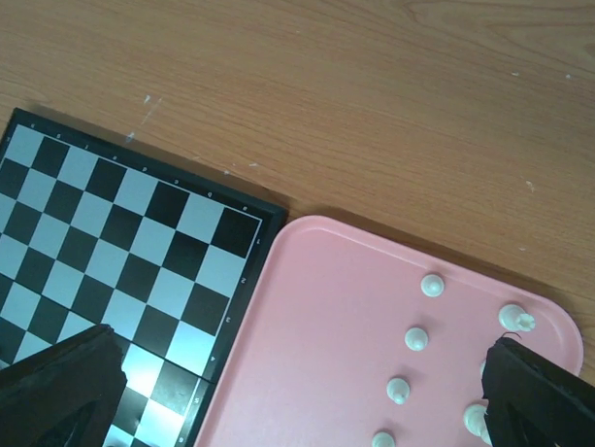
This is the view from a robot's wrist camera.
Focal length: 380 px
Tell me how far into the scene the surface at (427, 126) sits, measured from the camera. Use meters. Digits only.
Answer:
0.290
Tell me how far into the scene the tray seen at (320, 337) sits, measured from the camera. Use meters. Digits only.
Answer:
0.286
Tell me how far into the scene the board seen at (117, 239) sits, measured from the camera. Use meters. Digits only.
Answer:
0.314
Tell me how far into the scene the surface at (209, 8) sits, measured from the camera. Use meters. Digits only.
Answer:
0.341
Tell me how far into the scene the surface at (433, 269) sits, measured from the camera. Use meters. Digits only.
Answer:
0.275
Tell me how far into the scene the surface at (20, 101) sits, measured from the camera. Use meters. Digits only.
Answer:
0.372
